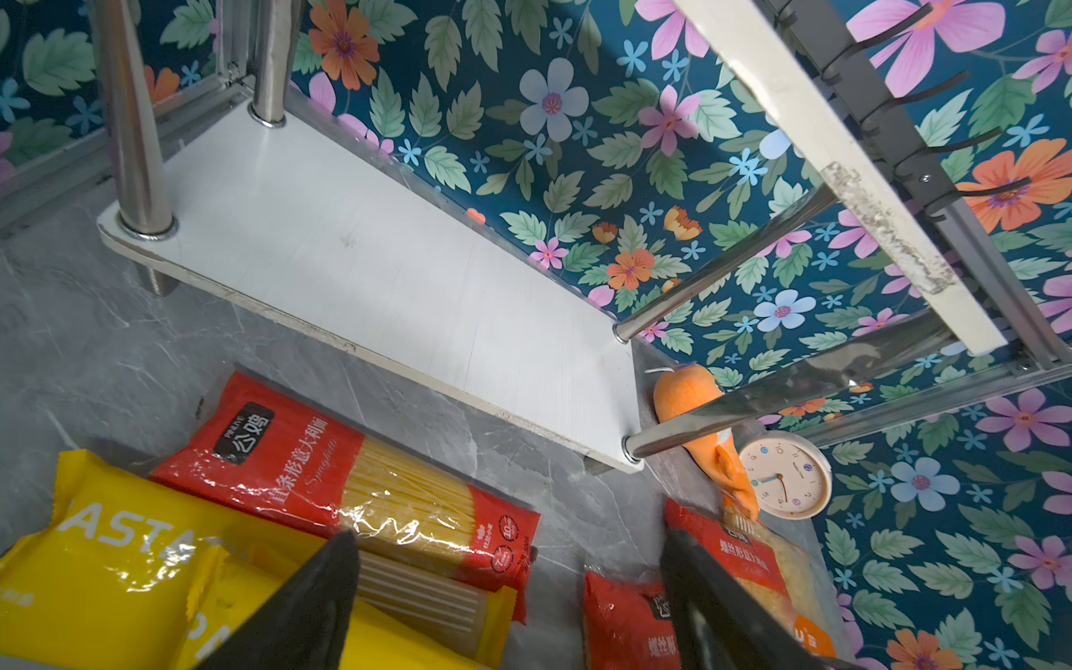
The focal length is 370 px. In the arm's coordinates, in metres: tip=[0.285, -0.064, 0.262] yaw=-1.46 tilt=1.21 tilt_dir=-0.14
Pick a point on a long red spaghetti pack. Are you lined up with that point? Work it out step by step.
Long red spaghetti pack: at (269, 459)
Spot straight below the gripper: (332, 615)
Gap right in the picture: about -0.058 m
Gap up in the picture: about 0.083 m
Picture right, in the arm's axes = (cos(yaw), sin(yaw)) = (cos(-1.46), sin(-1.46)) = (0.111, -0.994)
Picture up, in the arm's axes = (-sin(yaw), cos(yaw)) = (0.994, 0.111)
Move = gap right * picture right + gap up * picture up = -0.058 * (0.111, -0.994) + 0.083 * (0.994, 0.111) = (0.076, 0.067) m
New position = tip + move = (0.285, -0.064) + (0.076, 0.067) = (0.361, 0.003) m
Distance to move = sqrt(0.076^2 + 0.067^2) = 0.101 m
Lined up (within 0.02 m)? 0.101 >= 0.02, so no
